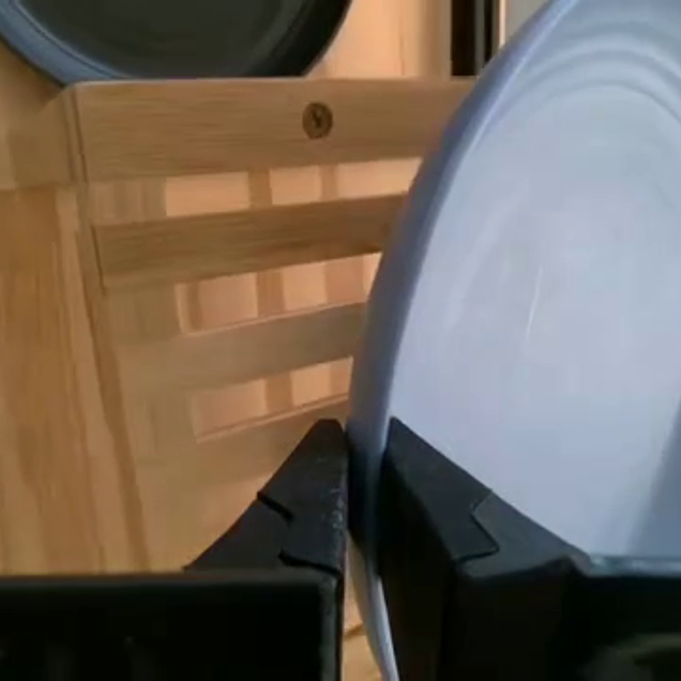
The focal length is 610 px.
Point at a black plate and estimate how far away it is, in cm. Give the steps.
Location: (87, 38)
Edge pixels: (8, 41), (328, 41)
Size in the image = 328 - 8 = 320 px
Physical size ≈ 14.4 cm
Distance = focal length · physical size / size in the image = 610 · 14.4 / 320 = 27.4 cm
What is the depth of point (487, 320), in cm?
13.0
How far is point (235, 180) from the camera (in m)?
0.142
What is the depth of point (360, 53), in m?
0.337
